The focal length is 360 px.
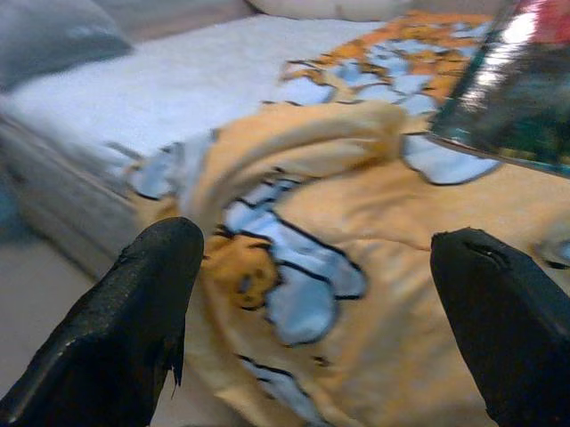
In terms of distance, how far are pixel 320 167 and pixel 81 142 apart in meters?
0.527

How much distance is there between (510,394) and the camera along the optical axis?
6.8 cm

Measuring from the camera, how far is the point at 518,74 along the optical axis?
261mm

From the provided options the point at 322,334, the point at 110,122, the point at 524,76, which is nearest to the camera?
the point at 524,76

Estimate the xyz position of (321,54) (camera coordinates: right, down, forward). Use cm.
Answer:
(9.2, -44.3, 100.4)

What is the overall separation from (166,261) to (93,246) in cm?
96.2

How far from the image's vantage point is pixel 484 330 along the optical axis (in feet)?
0.249

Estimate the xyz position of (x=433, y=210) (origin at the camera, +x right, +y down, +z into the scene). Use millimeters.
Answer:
(164, -6, 413)

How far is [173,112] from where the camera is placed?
0.753 metres

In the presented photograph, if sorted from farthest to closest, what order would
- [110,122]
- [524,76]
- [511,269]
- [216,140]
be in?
1. [110,122]
2. [216,140]
3. [524,76]
4. [511,269]

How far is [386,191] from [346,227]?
3.35 inches

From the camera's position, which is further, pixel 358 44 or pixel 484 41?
pixel 358 44

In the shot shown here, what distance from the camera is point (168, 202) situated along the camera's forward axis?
1.775 ft

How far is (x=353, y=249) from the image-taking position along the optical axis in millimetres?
381

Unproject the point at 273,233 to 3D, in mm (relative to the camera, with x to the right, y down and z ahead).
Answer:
(-16, 21, 420)

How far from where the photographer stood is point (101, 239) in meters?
0.843

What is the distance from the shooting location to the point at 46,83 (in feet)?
3.233

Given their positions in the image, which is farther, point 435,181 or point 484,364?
point 435,181

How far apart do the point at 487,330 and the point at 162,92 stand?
902 mm

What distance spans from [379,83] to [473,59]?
0.489 m

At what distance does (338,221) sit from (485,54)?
0.662ft

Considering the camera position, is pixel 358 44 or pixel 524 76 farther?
pixel 358 44

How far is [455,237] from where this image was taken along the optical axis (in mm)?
91
